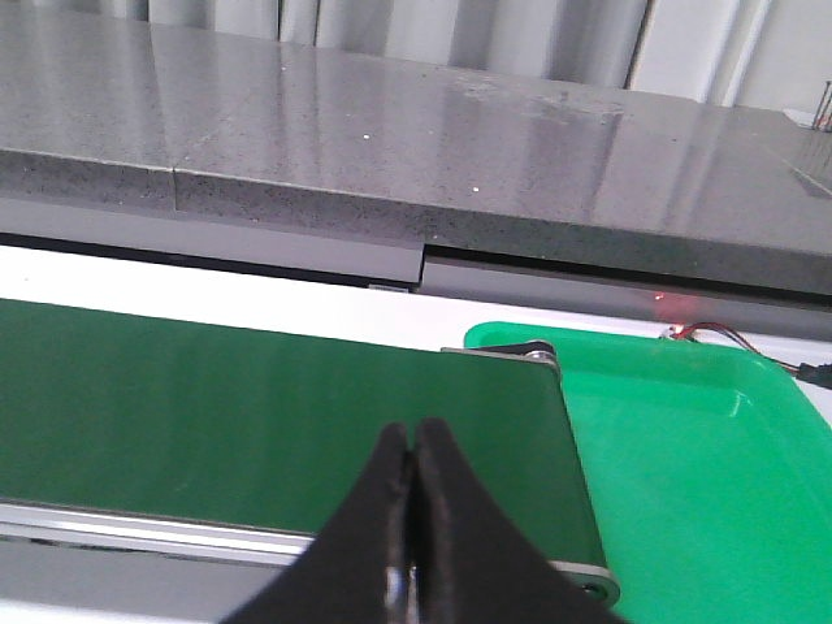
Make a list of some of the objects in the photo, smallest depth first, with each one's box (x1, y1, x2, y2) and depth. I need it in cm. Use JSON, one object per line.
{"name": "dark green board", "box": [0, 300, 604, 566], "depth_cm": 33.1}
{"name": "green plastic tray", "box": [465, 322, 832, 624], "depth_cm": 45.2}

